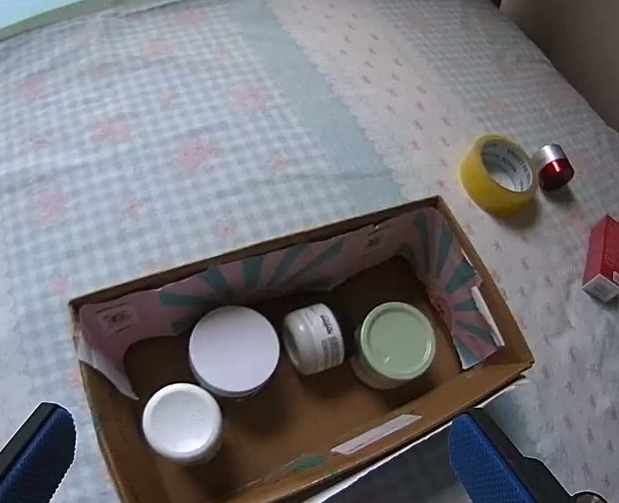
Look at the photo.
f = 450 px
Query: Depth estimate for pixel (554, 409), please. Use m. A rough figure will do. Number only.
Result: 0.41
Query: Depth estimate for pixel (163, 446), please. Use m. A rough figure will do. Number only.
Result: 0.24
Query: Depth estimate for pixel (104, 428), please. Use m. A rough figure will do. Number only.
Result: 0.25
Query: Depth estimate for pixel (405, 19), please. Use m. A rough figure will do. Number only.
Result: 0.68
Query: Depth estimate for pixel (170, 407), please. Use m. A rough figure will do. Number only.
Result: 0.25
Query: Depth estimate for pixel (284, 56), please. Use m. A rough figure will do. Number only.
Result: 0.58
